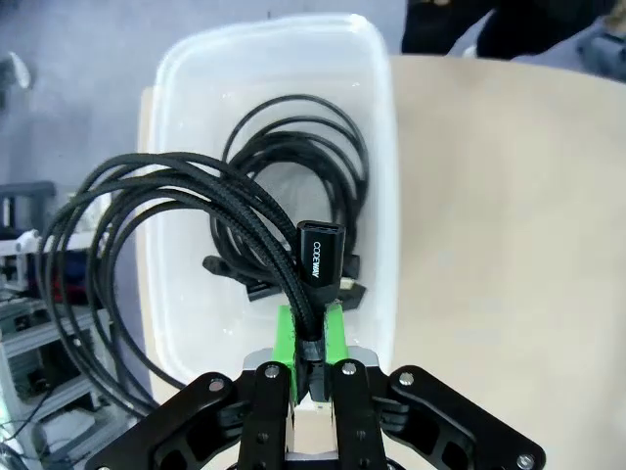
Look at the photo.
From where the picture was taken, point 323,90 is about 36.1 centimetres away.
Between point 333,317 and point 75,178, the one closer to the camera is point 333,317.
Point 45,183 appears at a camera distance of 153.6 centimetres.
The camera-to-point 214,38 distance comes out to 28.2 centimetres.
